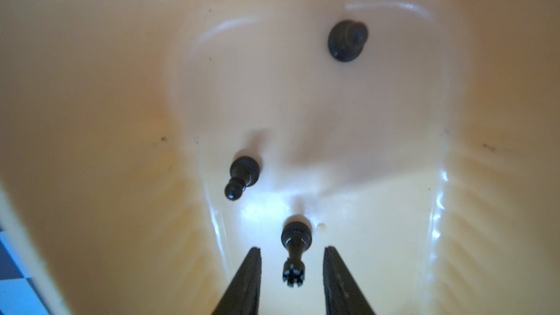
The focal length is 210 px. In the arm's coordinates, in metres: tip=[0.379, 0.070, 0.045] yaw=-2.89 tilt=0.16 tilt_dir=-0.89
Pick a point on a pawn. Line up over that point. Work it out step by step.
Pawn: at (242, 176)
Going straight down, the gripper lands at: (292, 216)
Offset right in the image ~ -0.025 m
Offset up in the image ~ 0.029 m
Image right, in the arm's axes = (cos(yaw), sin(yaw)) = (cos(-2.89), sin(-2.89)) = (-0.969, -0.249)
Image up, in the arm's axes = (-sin(yaw), cos(yaw)) = (0.249, -0.969)
Move = offset right * image right + offset up * image up = -0.025 * (-0.969, -0.249) + 0.029 * (0.249, -0.969) = (0.031, -0.022) m
Target = tip + move = (0.379, 0.070) + (0.031, -0.022) = (0.410, 0.048) m
Length of the move = sqrt(0.031**2 + (-0.022)**2) = 0.038 m
Lined up already (within 0.02 m)? 0.038 >= 0.02, so no
